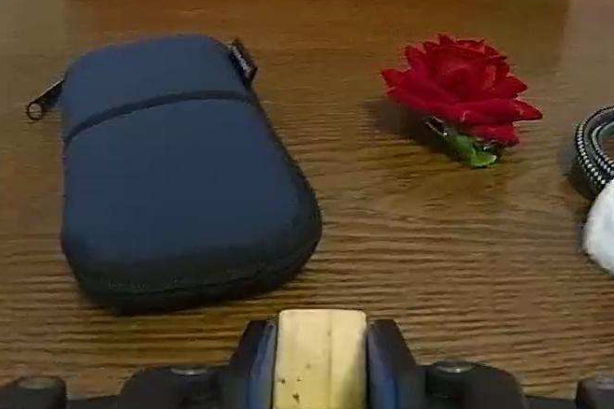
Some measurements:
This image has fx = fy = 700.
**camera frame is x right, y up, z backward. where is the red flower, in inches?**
[1.9, 1.3, -10.1]

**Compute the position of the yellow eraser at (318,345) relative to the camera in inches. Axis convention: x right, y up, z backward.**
[0.0, -1.4, -5.4]

